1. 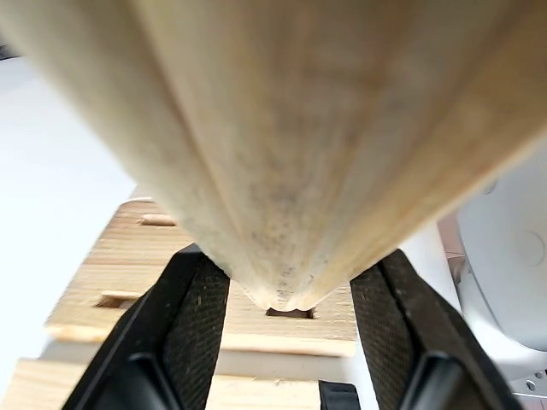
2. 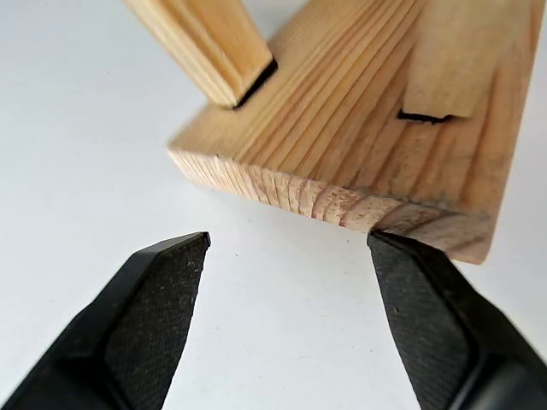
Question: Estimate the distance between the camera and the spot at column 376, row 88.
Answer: approx. 0.110 metres

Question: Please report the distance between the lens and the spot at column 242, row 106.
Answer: approx. 0.128 metres

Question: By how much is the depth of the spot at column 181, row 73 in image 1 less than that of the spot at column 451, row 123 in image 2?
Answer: 0.057 metres

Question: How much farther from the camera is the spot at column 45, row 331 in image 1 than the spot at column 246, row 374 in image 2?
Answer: 0.111 metres

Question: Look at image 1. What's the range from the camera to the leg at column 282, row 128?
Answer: approx. 0.036 metres

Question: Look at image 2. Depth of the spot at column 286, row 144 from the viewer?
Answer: approx. 0.104 metres

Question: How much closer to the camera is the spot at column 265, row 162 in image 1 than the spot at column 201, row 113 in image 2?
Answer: 0.090 metres

